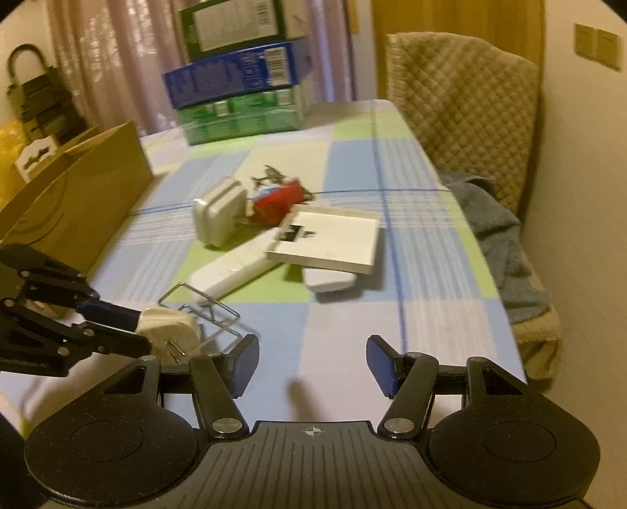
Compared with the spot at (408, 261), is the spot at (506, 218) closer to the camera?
nope
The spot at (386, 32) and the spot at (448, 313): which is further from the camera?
the spot at (386, 32)
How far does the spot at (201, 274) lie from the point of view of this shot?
about 26.4 cm
